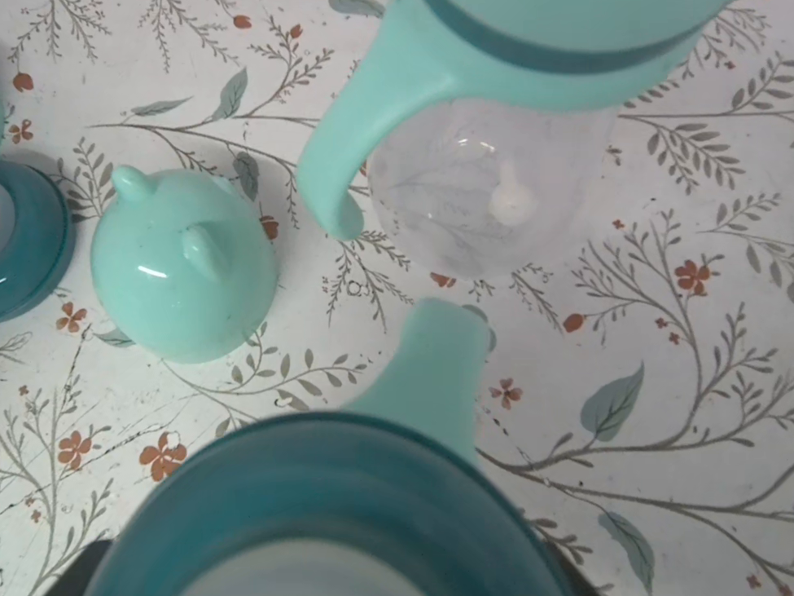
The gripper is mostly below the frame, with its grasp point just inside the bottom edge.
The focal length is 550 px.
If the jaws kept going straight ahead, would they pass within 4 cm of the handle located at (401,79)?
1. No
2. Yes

1

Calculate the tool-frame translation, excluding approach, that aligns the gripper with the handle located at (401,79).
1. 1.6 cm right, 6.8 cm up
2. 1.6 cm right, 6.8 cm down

1

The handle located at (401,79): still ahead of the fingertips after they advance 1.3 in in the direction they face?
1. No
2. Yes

2

